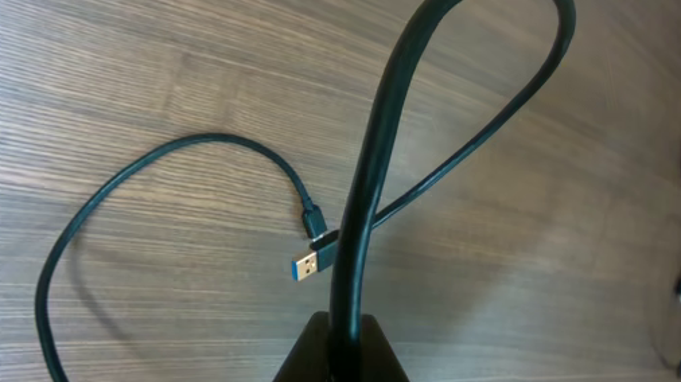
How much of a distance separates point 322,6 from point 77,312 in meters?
0.25

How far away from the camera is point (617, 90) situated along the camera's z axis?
0.47m

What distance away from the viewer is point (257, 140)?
295 mm

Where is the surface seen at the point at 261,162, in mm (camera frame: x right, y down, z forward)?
(-54, -20, 299)

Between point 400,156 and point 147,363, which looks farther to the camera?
point 400,156

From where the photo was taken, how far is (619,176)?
0.50 metres

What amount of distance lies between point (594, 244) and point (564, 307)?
0.263 ft

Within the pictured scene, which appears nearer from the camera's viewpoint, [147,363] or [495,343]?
[147,363]

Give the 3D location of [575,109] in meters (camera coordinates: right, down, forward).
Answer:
(0.242, -0.084, 0.443)

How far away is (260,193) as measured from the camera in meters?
0.30

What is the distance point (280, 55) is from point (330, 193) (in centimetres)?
10.4

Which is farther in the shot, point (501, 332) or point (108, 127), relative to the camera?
point (501, 332)

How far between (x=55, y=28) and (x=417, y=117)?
0.25 metres

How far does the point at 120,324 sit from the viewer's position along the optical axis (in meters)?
0.27

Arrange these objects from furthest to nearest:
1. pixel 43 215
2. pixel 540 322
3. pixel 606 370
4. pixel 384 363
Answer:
pixel 606 370 > pixel 540 322 > pixel 43 215 > pixel 384 363

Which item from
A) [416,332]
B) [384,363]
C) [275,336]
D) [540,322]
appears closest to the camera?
[384,363]

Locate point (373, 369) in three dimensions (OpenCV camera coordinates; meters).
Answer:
(0.005, 0.027, 0.068)

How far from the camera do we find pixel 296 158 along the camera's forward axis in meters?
0.31

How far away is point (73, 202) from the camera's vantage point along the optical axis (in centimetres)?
25.1

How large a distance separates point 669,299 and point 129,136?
69.4 cm

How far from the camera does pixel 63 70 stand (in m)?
0.24

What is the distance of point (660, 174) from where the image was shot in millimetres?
537

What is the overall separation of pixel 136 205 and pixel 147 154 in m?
0.03
